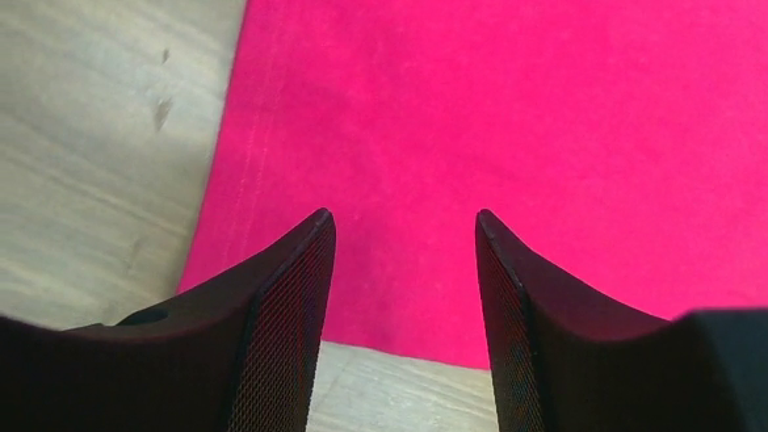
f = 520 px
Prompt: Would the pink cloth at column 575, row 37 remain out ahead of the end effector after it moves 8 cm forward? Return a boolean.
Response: True

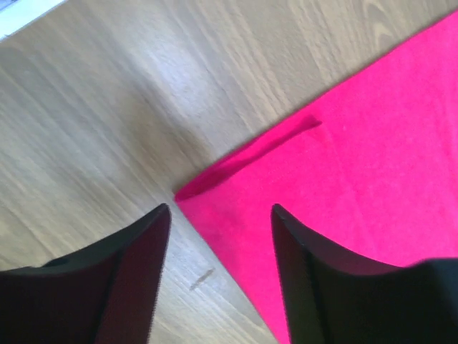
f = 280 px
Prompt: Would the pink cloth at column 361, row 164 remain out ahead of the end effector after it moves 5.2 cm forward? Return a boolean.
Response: True

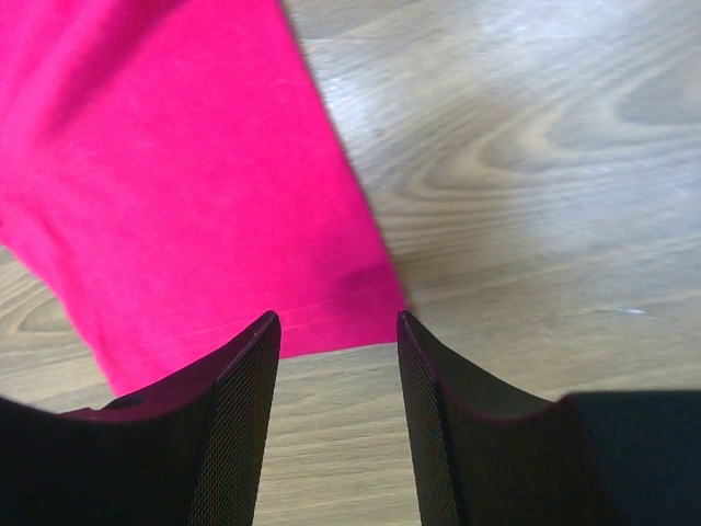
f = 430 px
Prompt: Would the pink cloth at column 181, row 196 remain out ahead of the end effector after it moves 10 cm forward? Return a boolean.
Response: False

